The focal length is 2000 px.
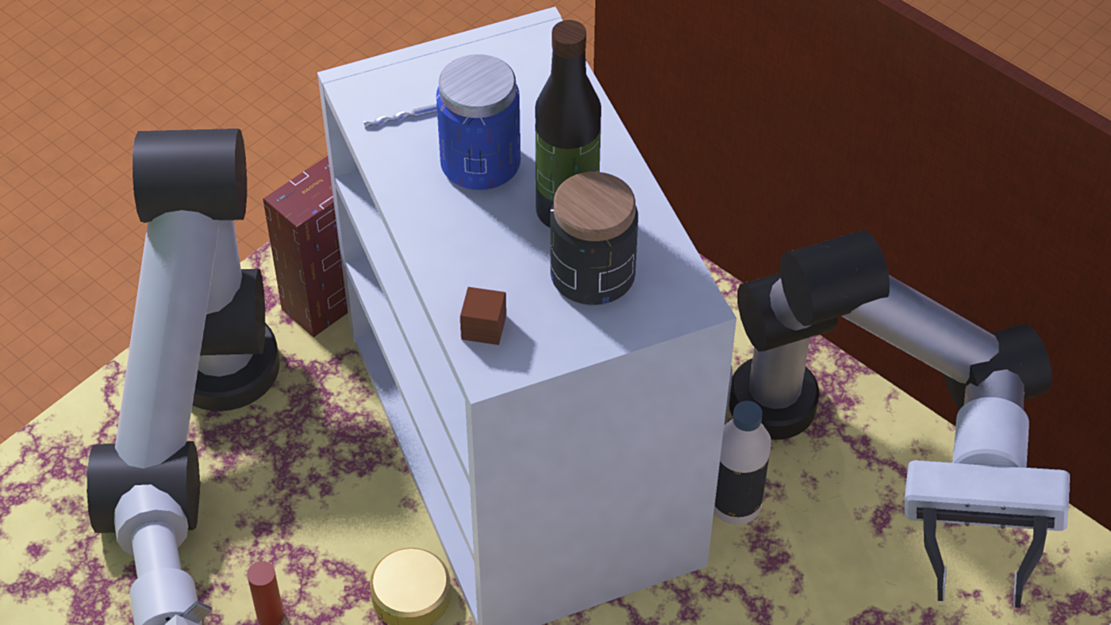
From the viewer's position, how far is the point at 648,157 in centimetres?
290.9

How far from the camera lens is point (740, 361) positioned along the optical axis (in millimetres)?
2346

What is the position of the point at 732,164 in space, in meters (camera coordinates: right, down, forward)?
(0.244, -0.205, 2.774)

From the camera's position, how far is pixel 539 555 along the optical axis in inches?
79.39

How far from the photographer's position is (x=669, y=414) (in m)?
1.910

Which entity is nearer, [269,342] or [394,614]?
[394,614]

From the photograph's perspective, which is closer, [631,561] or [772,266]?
[631,561]

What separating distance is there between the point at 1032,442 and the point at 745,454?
715 millimetres

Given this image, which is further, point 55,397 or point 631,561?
point 55,397

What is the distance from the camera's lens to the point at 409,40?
367.8 cm

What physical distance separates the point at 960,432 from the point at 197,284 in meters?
0.805

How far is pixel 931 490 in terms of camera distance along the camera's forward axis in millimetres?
1953

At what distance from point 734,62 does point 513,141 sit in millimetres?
806

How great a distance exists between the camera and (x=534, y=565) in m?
2.029

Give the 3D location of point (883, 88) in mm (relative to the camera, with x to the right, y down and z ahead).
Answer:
(402, -274, 2453)

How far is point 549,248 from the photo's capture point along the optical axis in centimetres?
188.2

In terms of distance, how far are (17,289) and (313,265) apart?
1.206 meters
